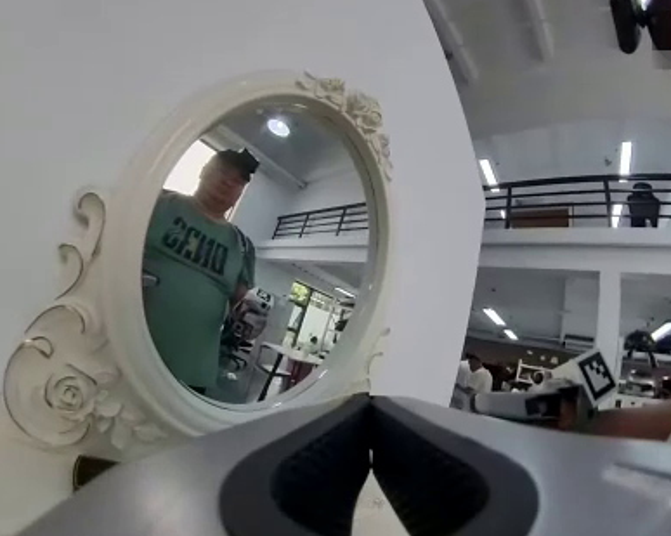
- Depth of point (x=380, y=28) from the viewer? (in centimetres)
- Looks like 61.3 cm.
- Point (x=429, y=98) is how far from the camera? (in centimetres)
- That's 81.4 cm.
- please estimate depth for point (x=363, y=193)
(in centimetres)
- I'd say 61.6 cm.
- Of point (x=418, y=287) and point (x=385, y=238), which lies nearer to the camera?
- Point (x=385, y=238) is nearer.
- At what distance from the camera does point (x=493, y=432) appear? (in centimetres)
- About 6.1 cm.
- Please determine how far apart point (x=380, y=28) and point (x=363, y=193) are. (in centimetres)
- Looks like 53.8 cm.
